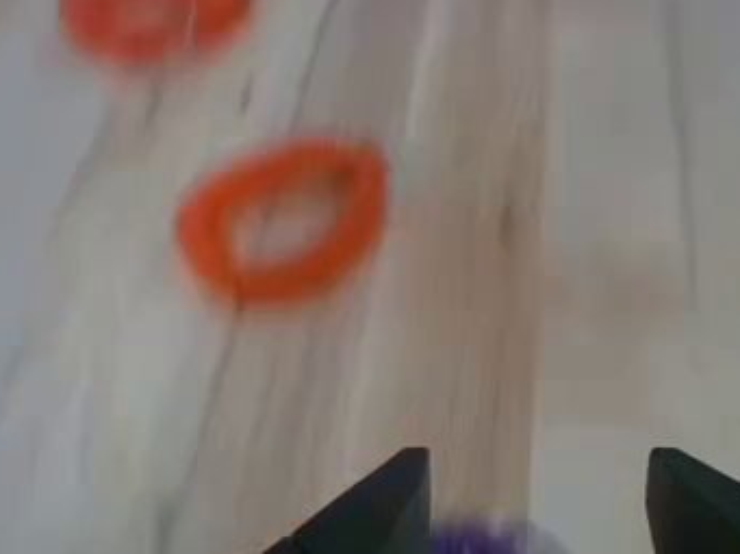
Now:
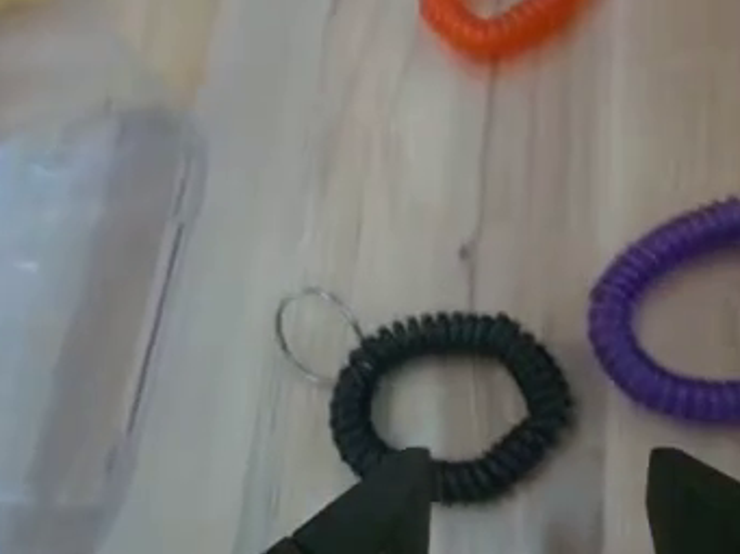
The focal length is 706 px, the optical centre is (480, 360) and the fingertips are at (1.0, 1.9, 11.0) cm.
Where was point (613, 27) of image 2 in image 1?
[370, 301]
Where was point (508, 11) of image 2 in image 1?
[269, 254]
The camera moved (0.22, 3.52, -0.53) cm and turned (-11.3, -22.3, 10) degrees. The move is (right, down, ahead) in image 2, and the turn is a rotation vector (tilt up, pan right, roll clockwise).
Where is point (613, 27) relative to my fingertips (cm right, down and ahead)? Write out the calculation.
Match in image 1: (370, 301)
Lens distortion: small
With the camera's turn undone = (370, 301) rotated by (11.3, 22.3, -10) degrees = (627, 150)
Disparity in y = 150 − 27 = 123 px
Pixels from centre = 150 − 360 = -210 px
Depth = (focal length × move down − pixels from centre × move ahead) ÷ disparity = (706 × 3.52 − (-210) × (-0.53)) ÷ 123 = (2485.12 − 111.3) ÷ 123 = 2373.82 ÷ 123 = 19.3 cm
Right of the camera = (x − centre x) × depth ÷ focal length = (613 − 480) × 19.3 ÷ 706 = 3.6 cm
Down from the camera = (y − centre y) × depth ÷ focal length = (27 − 360) × 19.3 ÷ 706 = -9.1 cm
Offset = (right, down, depth) − fingertips = (3.6, -9.1, 19.3) − (1.0, 1.9, 11.0) = (2.6, -11.0, 8.3) cm
Between the fingers? no
